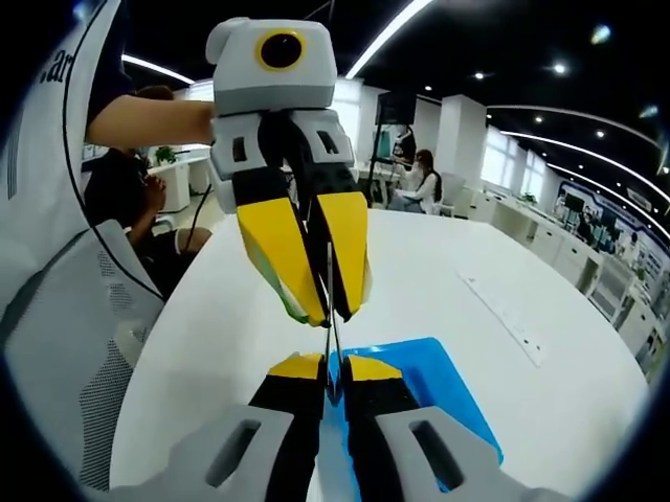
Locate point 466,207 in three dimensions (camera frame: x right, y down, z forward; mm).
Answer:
(2390, -903, 3536)

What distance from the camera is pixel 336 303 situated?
78mm

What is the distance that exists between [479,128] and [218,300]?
4897 mm

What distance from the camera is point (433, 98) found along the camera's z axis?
11.595 feet

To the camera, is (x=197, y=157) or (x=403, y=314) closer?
(x=403, y=314)

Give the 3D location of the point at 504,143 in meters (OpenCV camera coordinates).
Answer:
(4.062, -2.744, 3.722)

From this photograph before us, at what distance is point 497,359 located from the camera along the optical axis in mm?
242

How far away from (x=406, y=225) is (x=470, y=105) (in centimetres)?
420.3

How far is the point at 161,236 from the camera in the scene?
711 mm

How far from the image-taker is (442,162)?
370.1 cm

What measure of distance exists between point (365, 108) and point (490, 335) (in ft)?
14.958

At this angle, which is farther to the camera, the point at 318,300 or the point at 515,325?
the point at 515,325

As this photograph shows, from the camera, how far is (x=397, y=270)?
0.445 meters

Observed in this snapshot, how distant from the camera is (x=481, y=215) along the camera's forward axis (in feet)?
9.288

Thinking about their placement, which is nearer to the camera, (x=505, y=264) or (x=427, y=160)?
(x=505, y=264)

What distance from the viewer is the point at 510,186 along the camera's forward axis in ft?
13.745

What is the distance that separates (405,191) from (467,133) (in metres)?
2.602

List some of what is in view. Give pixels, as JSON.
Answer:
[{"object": "thin metal tweezers", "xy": [329, 334]}]
